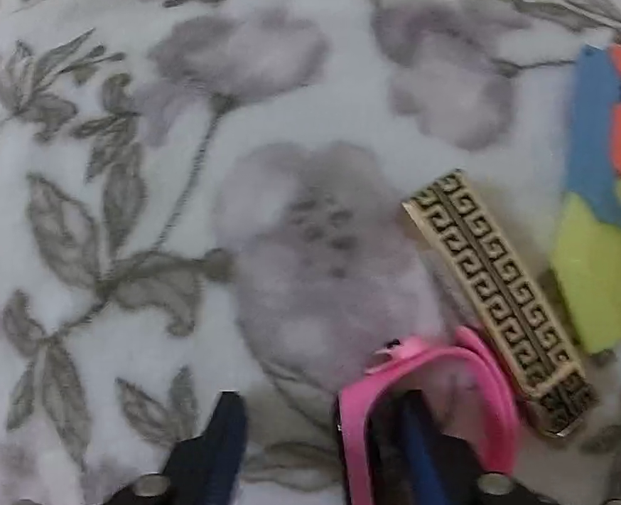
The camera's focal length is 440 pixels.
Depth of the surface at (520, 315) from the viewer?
10.8 cm, roughly.

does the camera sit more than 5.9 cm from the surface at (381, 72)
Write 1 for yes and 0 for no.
1

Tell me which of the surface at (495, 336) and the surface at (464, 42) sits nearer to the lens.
The surface at (495, 336) is closer.

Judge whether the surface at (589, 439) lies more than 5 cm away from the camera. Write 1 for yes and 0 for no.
1

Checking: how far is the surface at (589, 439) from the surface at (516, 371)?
Roughly 4.5 cm in a straight line.

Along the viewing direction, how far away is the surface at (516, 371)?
10.5 cm.

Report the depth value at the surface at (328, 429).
That's 12.1 cm.

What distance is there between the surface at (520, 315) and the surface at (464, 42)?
They're about 10.0 cm apart.

